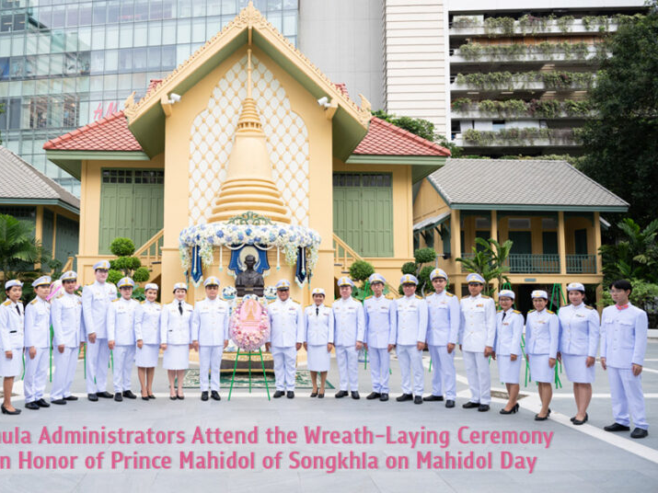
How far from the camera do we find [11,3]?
44914 mm

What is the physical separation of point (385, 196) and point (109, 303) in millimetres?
11849

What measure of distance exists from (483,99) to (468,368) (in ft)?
142

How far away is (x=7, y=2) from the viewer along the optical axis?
45.0m

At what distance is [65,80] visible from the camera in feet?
144

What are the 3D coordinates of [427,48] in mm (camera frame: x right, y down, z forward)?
(7883, -16081, 47737)

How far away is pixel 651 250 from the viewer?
2438cm

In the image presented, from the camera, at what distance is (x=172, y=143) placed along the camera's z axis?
49.4 ft

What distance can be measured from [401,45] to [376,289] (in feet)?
138

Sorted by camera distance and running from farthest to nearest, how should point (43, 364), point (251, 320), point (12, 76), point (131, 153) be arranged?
point (12, 76)
point (131, 153)
point (251, 320)
point (43, 364)

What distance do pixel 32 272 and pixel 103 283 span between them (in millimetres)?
11998

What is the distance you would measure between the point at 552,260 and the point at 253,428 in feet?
74.3

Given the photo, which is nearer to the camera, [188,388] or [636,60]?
[188,388]

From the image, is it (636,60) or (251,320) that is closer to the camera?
(251,320)

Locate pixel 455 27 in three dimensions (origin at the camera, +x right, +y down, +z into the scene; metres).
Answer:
(10.21, -17.98, 48.43)

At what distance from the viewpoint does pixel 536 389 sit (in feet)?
34.9

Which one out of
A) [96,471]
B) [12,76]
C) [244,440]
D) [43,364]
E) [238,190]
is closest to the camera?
[96,471]

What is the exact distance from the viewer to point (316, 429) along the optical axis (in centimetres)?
680

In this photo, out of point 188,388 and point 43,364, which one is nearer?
point 43,364

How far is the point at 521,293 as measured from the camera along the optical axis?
3033 cm

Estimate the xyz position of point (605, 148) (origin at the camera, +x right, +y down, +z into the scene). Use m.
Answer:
(14.46, -5.17, 31.96)

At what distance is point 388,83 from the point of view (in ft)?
156

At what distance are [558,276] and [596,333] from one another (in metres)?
19.5
